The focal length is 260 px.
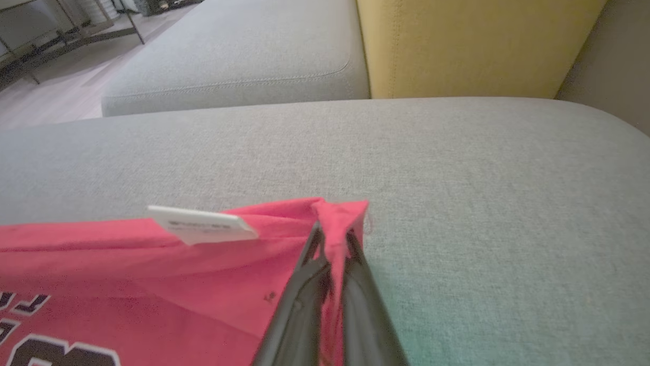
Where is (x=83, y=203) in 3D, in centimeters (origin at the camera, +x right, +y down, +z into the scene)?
(-21.8, 1.8, 23.1)

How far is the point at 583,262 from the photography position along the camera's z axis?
0.507 ft

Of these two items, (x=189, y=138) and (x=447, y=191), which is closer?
(x=447, y=191)

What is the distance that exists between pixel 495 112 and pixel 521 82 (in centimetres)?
18.8

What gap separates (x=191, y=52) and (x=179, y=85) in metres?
0.095

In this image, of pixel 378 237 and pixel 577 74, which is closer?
pixel 378 237

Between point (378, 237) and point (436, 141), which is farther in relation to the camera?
point (436, 141)

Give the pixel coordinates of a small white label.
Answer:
(200, 225)

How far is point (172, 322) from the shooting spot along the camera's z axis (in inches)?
5.79

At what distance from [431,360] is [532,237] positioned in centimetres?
11.0

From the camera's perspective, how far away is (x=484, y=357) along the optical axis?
124mm

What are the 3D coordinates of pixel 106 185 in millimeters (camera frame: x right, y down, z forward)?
(-206, 2, 245)

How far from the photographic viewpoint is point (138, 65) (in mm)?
561

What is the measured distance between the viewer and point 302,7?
70.7 cm

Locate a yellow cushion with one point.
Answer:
[466,41]

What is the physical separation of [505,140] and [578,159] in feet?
0.199

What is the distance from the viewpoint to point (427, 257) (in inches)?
6.48

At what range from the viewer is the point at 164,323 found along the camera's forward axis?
0.483 feet

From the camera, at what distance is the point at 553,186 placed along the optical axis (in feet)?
0.657
